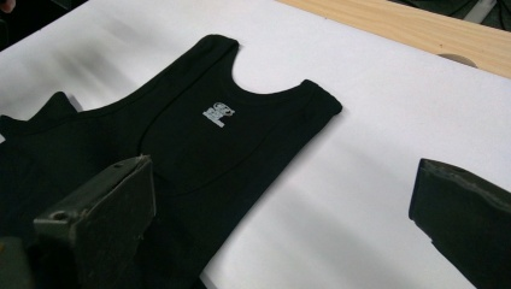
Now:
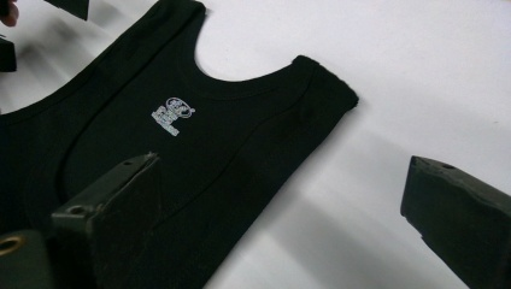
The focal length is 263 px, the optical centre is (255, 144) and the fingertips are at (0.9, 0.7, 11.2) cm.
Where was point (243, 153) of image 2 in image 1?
[267, 141]
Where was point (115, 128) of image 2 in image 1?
[177, 121]
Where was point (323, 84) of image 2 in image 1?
[321, 98]
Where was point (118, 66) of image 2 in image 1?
[176, 80]
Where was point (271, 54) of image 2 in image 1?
[286, 77]
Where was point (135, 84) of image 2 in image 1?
[190, 93]
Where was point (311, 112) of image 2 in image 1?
[312, 115]
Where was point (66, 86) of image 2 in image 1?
[137, 91]
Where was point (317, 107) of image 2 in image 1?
[316, 112]
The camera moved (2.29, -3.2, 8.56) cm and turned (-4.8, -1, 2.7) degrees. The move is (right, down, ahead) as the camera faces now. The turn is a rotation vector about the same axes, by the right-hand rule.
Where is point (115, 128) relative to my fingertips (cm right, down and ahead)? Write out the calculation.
In image 1: (177, 121)
Lens distortion: small
With the camera's turn undone = (177, 121) rotated by (4.8, 1, -2.7) degrees = (180, 102)
Parallax in x = 180 - 115 = 65 px
Pixels from centre = 180 - 255 = -75 px
Depth = (focal length * move right - pixels from centre * move ahead) / parallax = (263 * 2.29 - (-75) * 8.56) / 65 = (602.27 - (-642)) / 65 = 1244.27 / 65 = 19.1 cm
Right of the camera = (x - centre x) * depth / focal length = (115 - 255) * 19.1 / 263 = -10.2 cm
Down from the camera = (y - centre y) * depth / focal length = (128 - 144) * 19.1 / 263 = -1.2 cm
From the fingertips = (right, down, depth) - fingertips = (-10.2, -1.2, 19.1) - (0.9, 0.7, 11.2) = (-11.1, -1.9, 7.9) cm
Between the fingers? no
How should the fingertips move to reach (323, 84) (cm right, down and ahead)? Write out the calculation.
In image 1: (321, 98)
Lens distortion: small
With the camera's turn undone = (321, 98) rotated by (4.8, 1, -2.7) degrees = (324, 71)
Parallax in y = 71 - 84 = -13 px
Pixels from centre = 71 - 144 = -73 px
Depth = (focal length * move down - pixels from centre * move ahead) / parallax = (263 * (-3.2) - (-73) * 8.56) / (-13) = (-841.6 - (-624.88)) / (-13) = -216.72 / (-13) = 16.7 cm
Right of the camera = (x - centre x) * depth / focal length = (323 - 255) * 16.7 / 263 = 4.3 cm
Down from the camera = (y - centre y) * depth / focal length = (84 - 144) * 16.7 / 263 = -3.8 cm
From the fingertips = (right, down, depth) - fingertips = (4.3, -3.8, 16.7) - (0.9, 0.7, 11.2) = (3.4, -4.5, 5.5) cm
Between the fingers? no
